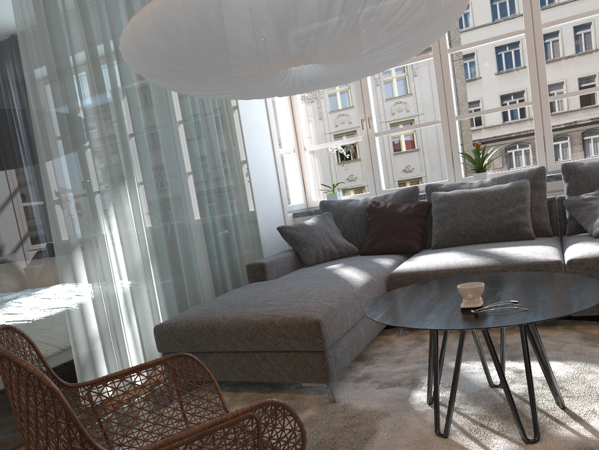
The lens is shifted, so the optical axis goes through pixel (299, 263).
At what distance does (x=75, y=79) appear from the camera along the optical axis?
103 inches

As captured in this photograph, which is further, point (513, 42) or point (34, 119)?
point (513, 42)

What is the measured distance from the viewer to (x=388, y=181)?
61.5 meters

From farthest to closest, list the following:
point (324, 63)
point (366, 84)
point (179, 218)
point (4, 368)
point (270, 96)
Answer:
point (366, 84), point (179, 218), point (270, 96), point (324, 63), point (4, 368)

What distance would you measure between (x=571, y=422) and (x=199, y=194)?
2.52 meters

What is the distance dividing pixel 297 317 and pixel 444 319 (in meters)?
0.81

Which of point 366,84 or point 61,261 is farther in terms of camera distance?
point 366,84

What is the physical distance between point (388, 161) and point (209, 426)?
204 feet

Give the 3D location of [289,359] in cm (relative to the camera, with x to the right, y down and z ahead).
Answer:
(-5, 44, 237)

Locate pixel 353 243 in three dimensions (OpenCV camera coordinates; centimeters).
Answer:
(41, -16, 398)

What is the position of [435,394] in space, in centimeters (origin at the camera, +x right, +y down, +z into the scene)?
(50, 47, 189)

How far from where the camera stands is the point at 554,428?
1.79m

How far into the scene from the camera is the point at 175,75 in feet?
6.80

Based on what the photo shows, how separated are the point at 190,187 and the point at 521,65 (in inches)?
2272

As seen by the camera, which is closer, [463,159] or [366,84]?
[366,84]

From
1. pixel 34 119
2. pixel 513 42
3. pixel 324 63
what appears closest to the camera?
pixel 324 63

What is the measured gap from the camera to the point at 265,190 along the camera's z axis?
4.24 m

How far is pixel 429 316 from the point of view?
1.74 m

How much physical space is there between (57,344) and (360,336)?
4.77 ft

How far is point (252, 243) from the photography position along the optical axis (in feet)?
13.1

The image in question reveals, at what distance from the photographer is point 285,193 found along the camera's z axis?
455 cm

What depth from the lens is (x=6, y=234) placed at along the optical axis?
2.21 meters

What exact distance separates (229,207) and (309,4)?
2223 mm
